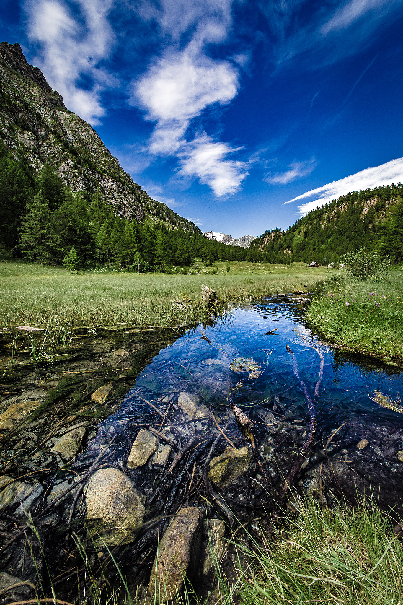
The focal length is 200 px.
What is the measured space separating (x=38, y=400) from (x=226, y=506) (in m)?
3.32

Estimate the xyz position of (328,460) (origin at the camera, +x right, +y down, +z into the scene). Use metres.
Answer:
(1.51, 1.88, 2.35)

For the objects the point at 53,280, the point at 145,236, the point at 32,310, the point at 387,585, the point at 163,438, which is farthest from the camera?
the point at 145,236

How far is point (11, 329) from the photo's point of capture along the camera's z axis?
7371 mm

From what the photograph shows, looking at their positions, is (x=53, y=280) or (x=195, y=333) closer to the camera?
(x=195, y=333)

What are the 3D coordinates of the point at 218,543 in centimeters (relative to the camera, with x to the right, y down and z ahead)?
(14, 195, 161)

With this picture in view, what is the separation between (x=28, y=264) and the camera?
3516 cm

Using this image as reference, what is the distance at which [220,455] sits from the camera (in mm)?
2445

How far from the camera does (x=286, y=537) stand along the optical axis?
1.59 m

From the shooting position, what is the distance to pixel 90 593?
1.32 metres

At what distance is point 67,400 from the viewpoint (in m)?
3.38

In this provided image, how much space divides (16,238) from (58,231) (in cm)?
731

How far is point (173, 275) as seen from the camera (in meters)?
45.5

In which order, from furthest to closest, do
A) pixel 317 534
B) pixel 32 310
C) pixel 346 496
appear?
pixel 32 310
pixel 346 496
pixel 317 534

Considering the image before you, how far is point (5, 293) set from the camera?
1170 cm

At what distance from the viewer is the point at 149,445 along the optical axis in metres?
2.54

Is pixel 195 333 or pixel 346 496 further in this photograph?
pixel 195 333

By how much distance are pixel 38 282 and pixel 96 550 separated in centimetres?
2339

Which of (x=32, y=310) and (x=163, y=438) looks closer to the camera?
(x=163, y=438)

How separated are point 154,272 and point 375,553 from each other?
54567mm

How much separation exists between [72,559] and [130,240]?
5827cm

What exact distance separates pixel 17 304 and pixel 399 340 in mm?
14484

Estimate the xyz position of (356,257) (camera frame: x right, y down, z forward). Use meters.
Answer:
(12.67, -3.71, 16.23)
